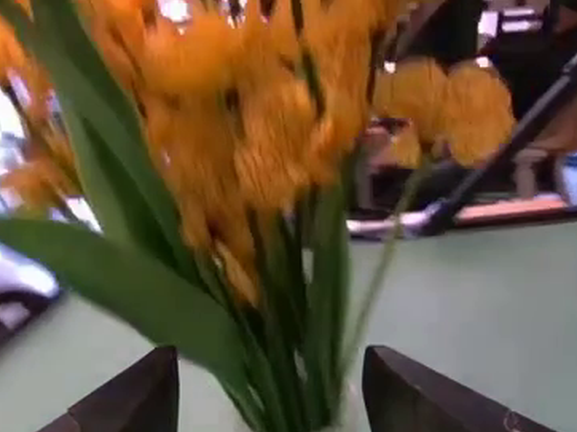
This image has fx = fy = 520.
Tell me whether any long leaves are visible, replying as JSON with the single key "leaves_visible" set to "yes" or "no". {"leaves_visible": "yes"}
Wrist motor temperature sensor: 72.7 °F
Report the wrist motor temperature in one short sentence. The wrist motor temperature is 72.7 °F.
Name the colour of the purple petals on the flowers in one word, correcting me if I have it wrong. Orange
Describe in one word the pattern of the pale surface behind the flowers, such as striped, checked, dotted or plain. Plain
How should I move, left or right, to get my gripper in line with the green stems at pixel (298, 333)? From what I can see, right.
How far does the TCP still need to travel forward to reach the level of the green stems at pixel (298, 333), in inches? Close to 1.3 in.
